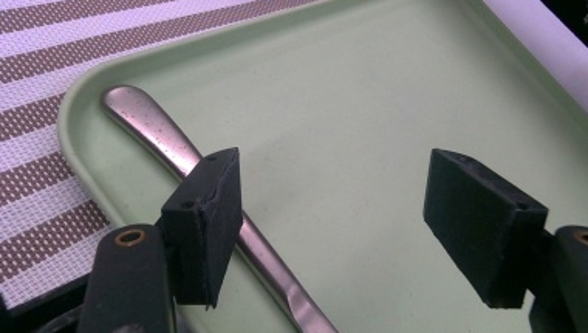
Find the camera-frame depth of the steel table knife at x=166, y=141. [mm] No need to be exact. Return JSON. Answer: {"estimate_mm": 137}
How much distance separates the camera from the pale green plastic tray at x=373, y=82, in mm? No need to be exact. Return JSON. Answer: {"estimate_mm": 218}
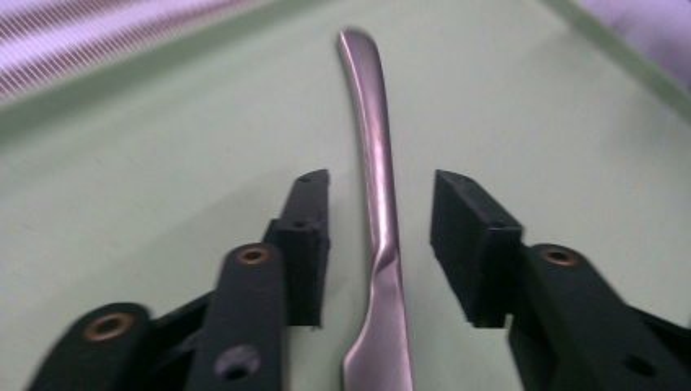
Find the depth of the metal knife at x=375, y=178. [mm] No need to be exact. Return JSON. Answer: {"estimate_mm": 137}
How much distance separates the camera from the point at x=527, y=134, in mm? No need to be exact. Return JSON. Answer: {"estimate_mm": 178}
